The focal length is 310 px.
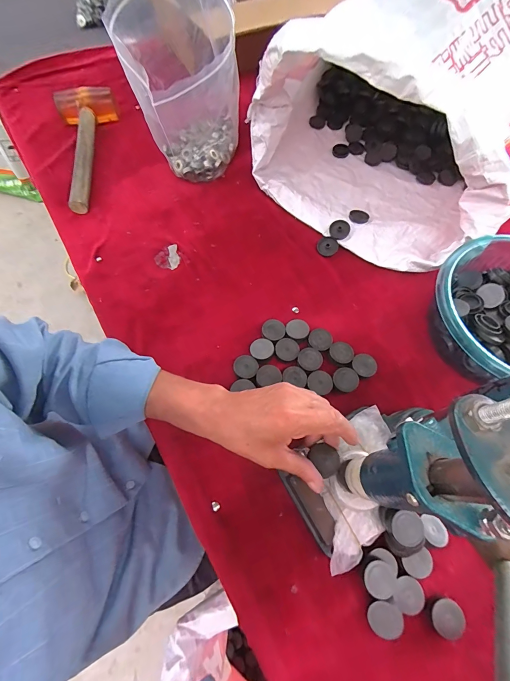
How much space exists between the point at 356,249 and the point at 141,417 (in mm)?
407

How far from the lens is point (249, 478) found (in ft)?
1.212

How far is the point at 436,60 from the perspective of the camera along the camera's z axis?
446 millimetres

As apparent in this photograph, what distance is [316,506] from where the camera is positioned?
0.333 meters

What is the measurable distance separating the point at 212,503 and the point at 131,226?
1.503 feet

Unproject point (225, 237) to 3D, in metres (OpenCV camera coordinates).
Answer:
(-0.050, -0.173, 0.515)

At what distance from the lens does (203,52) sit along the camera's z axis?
0.510 meters

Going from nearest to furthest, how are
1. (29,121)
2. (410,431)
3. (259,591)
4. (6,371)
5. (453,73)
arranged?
(410,431)
(6,371)
(259,591)
(453,73)
(29,121)

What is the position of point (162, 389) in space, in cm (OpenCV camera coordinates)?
(-9.9, 5.2, 32.6)

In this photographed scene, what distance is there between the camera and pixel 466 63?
462mm

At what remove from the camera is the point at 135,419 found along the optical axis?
0.341 meters

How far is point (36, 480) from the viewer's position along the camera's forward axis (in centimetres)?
28.6

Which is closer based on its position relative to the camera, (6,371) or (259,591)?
(6,371)

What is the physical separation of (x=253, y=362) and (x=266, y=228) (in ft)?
0.795

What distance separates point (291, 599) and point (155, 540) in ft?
0.752

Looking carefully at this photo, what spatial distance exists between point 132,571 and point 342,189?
27.65 inches

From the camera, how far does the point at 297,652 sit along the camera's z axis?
0.303m

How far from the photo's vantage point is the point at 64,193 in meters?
0.527

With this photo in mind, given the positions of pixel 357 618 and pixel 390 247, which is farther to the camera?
pixel 390 247

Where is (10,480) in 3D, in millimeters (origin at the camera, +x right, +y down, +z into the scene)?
(-207, 119, 260)

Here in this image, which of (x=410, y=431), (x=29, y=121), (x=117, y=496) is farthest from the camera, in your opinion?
(x=29, y=121)

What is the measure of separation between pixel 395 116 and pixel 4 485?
0.830 m

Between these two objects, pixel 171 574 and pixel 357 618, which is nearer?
pixel 357 618
